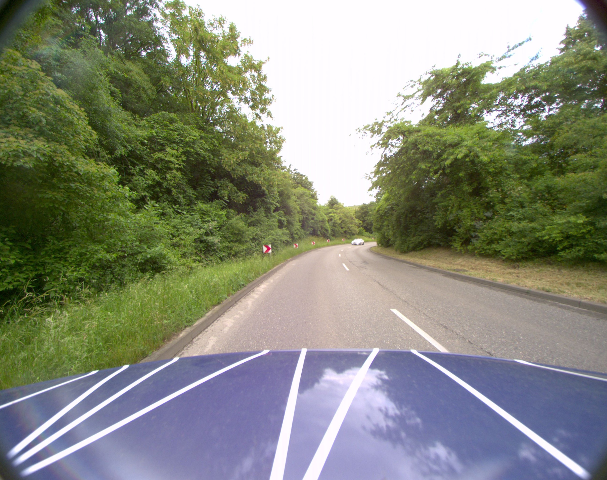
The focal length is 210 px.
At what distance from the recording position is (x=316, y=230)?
4318 cm

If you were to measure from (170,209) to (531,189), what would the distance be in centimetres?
1470

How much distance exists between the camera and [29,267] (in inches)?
137

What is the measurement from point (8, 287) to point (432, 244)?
1799 cm

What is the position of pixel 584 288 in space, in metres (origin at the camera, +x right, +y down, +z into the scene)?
(7.14, 1.17, 5.43)

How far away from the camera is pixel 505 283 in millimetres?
6545

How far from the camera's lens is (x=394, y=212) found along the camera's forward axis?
58.7ft

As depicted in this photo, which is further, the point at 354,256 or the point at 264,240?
the point at 354,256

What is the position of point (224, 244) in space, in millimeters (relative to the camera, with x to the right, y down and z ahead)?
(-4194, 88, 11118)

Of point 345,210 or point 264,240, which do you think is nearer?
point 264,240

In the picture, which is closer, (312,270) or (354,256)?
(312,270)

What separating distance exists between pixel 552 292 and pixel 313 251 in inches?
890

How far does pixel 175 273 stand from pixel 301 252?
14888 millimetres

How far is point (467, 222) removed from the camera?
9.81m

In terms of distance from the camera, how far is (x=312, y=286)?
7595 millimetres

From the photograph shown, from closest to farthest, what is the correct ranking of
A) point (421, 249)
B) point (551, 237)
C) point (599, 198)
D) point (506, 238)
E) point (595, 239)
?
point (599, 198), point (595, 239), point (551, 237), point (506, 238), point (421, 249)

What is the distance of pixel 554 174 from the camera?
28.2 feet

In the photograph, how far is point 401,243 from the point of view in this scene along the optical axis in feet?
59.4

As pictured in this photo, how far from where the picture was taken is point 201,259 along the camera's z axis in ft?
30.5

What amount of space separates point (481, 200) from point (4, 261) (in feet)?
47.4

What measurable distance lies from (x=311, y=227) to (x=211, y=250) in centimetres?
3413

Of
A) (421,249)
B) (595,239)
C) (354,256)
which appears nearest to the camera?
(595,239)

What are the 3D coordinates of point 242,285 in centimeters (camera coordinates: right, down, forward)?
(-189, 131, 650)
